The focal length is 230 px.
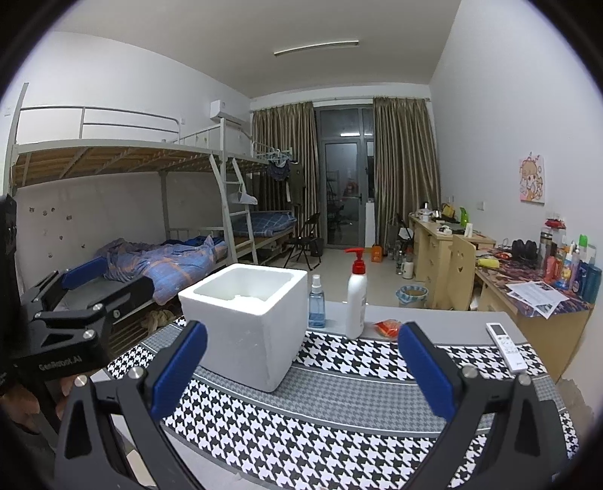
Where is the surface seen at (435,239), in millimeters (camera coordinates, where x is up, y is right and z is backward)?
(152, 1141, -1738)

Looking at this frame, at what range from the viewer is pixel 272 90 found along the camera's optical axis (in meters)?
3.567

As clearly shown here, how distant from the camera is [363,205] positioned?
3.924 metres

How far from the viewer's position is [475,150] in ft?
5.576

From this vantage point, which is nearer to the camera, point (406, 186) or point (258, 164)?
point (258, 164)

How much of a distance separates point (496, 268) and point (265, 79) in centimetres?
417.9

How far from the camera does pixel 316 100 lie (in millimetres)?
3536

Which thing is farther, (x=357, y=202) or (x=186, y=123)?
(x=357, y=202)

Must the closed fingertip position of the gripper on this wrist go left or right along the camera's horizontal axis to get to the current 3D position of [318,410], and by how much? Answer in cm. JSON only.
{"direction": "right", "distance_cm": 2.5}

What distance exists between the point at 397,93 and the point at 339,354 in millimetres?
4332

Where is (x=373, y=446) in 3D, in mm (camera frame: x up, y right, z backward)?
(-257, 97, -223)

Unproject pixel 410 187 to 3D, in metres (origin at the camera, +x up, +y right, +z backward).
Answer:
(1.162, 1.808, -3.423)

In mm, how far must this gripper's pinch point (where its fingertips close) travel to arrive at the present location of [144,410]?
97

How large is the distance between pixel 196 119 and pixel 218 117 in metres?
0.436

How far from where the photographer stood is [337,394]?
1.093 feet

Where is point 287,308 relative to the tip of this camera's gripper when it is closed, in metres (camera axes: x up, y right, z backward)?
(-0.045, -0.023, -0.235)

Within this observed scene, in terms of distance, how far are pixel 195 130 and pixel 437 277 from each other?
3.504 metres

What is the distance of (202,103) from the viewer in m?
2.728

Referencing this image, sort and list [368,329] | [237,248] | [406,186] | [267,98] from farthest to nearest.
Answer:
1. [267,98]
2. [406,186]
3. [237,248]
4. [368,329]

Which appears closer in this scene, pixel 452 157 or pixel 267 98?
pixel 452 157

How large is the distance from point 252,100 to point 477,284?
484.4cm

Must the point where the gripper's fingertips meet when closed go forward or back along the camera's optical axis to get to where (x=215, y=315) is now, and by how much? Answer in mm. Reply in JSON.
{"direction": "forward", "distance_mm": 193}

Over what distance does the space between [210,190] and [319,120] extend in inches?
92.13

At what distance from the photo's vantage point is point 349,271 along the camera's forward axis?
10.210 feet

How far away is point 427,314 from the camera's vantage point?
544mm

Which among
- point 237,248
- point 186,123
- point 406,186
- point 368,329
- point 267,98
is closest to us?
point 368,329

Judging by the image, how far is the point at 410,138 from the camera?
3.180 meters
